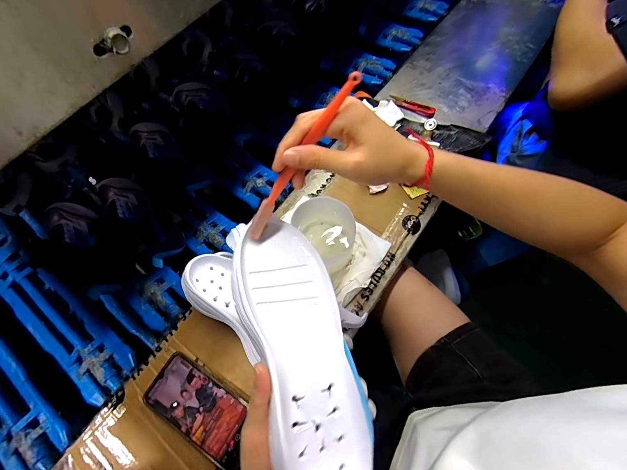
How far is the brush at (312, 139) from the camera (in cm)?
24.2
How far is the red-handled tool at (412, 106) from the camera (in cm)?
59.3
